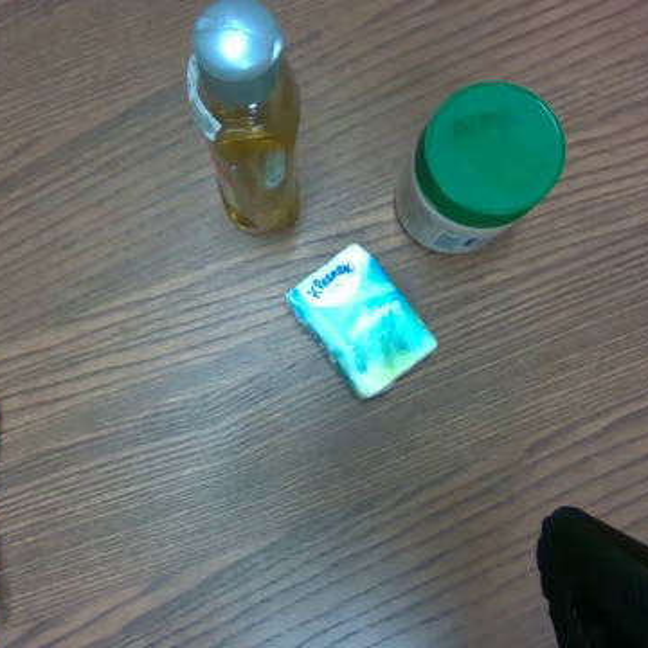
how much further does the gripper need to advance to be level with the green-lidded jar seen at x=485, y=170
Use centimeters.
20.3

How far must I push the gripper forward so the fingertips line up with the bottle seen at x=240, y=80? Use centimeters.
14.8

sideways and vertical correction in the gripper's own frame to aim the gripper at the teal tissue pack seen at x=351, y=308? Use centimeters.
4.8 to the right and 5.6 down

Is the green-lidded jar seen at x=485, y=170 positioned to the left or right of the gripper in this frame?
right

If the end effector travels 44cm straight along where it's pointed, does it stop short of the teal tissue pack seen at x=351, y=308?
Nope

